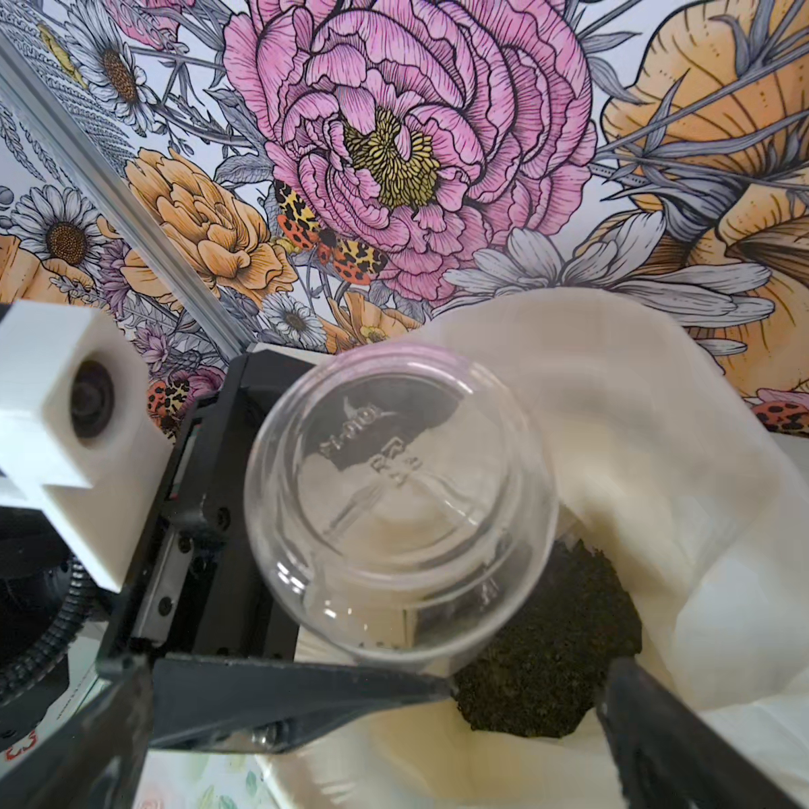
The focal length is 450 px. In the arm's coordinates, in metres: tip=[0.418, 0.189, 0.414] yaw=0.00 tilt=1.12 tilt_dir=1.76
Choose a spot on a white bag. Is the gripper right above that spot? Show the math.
White bag: at (681, 490)
Spot straight below the gripper: (424, 699)
Gap right in the image: about 0.115 m
Gap up in the image: about 0.108 m
Image right, in the arm's axes = (cos(yaw), sin(yaw)) = (cos(0.00), sin(0.00)) = (1.000, 0.000)
Image up, in the arm's axes = (-sin(yaw), cos(yaw)) = (0.000, 1.000)
Move = gap right * image right + gap up * image up = 0.115 * (1.000, 0.000) + 0.108 * (0.000, 1.000) = (0.115, 0.108) m
New position = tip + move = (0.418, 0.189) + (0.115, 0.108) = (0.533, 0.297) m
Distance to move = sqrt(0.115^2 + 0.108^2) = 0.158 m
Lined up (within 0.02 m)? 0.158 >= 0.02, so no
